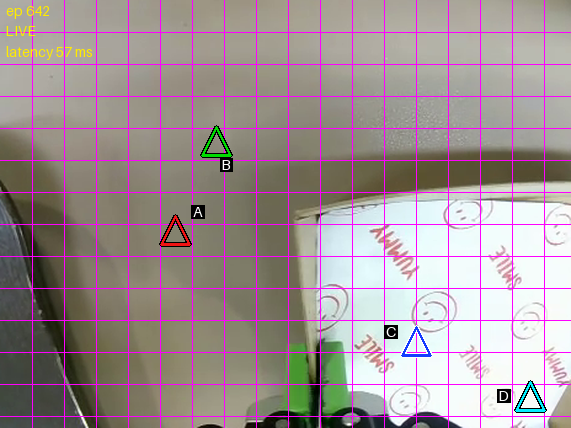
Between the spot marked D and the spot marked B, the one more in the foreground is the spot marked B.
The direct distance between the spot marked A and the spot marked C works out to 97 millimeters.
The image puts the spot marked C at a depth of 159 millimeters.
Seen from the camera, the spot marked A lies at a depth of 148 millimeters.
